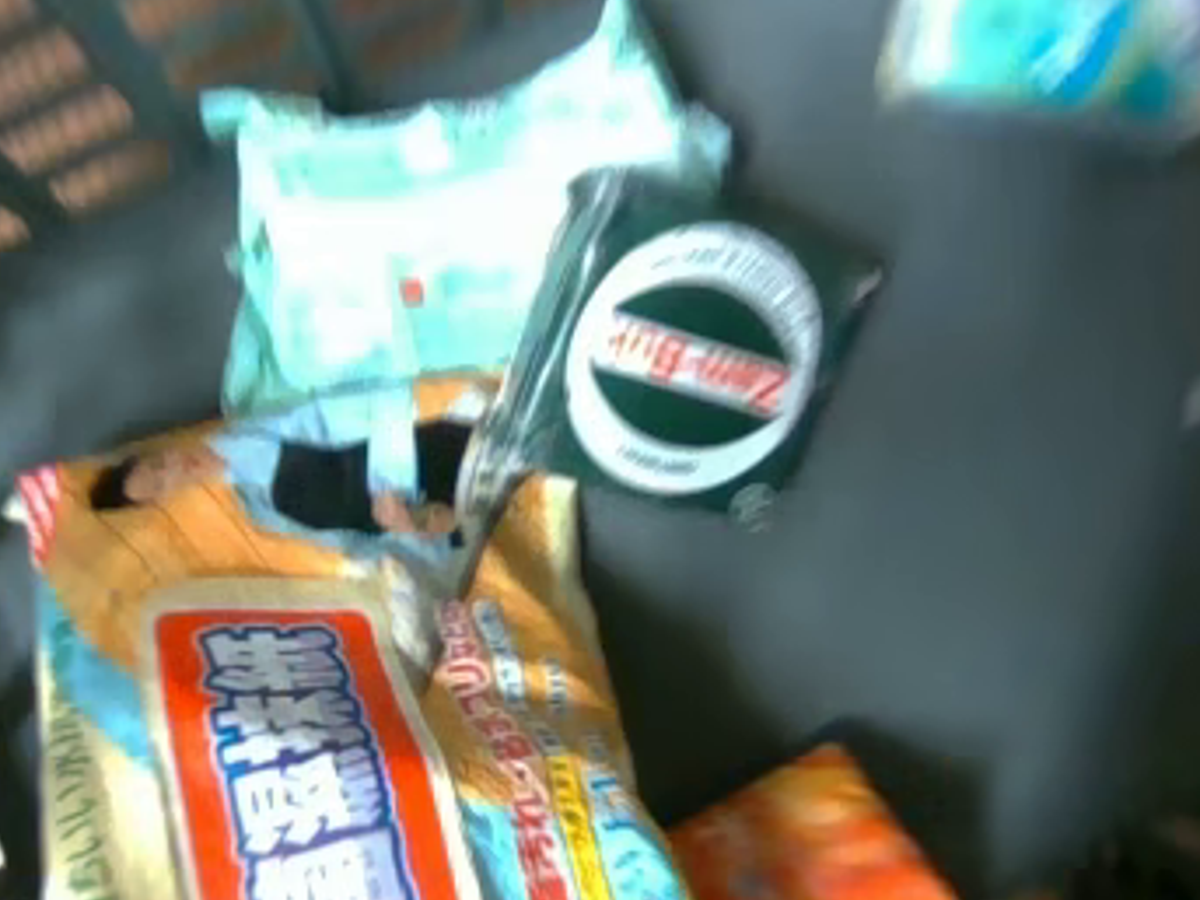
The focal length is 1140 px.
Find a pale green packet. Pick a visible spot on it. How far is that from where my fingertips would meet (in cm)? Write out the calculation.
Where the fingertips would meet: at (501, 895), depth ≈ 9.5 cm
Pale green packet: at (400, 204), depth ≈ 23.4 cm
Ahead = object depth - fingertip depth = 23.4 - 9.5 = 13.9 cm
Right of the fingertips ≈ -2.2 cm
Down from the fingertips ≈ -9.3 cm
Distance = √(ahead² + right² + down²) = √(13.9² + (-2.2)² + (-9.3)²) = 16.9 cm
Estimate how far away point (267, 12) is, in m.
0.214
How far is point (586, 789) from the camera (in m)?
0.209
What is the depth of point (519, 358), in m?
0.237
